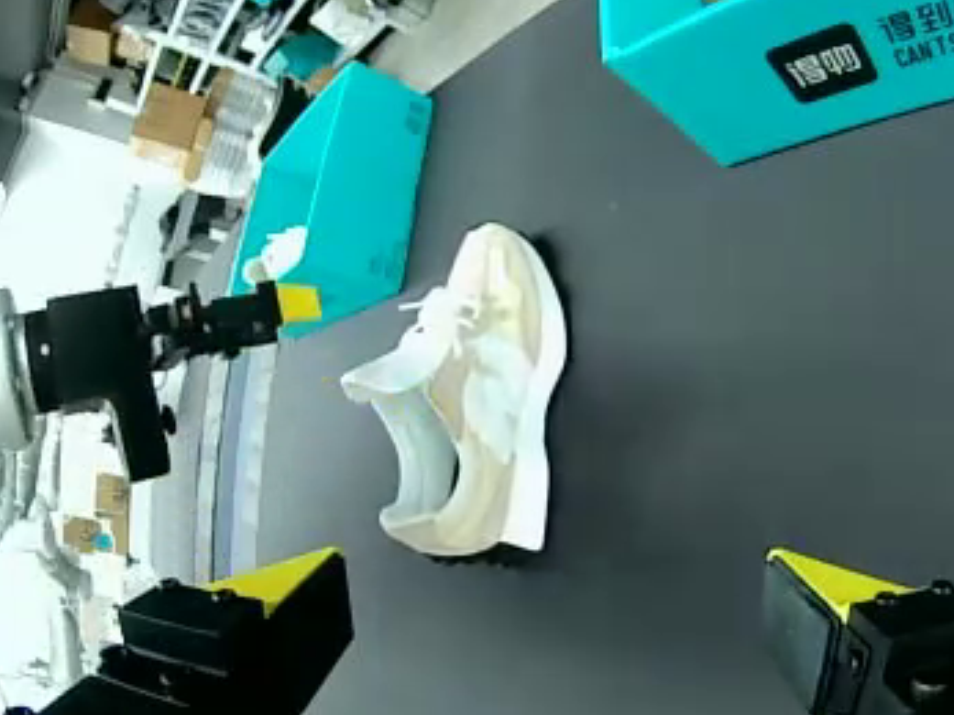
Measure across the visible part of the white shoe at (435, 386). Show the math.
Real size ~ 15.7 cm
Opposite edges: (345, 375), (547, 400)
Size in pixels = sqrt((547 - 345)**2 + (400 - 375)**2) = 204 px
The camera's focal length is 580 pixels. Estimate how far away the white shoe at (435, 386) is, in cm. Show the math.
Distance from the camera = focal length * real size / size in pixels = 580 * 15.7 / 204 = 44.6 cm
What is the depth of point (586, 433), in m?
0.44
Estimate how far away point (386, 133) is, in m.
0.70
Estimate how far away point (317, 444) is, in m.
0.79
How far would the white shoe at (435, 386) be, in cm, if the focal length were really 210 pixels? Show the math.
Distance from the camera = focal length * real size / size in pixels = 210 * 15.7 / 204 = 16.2 cm
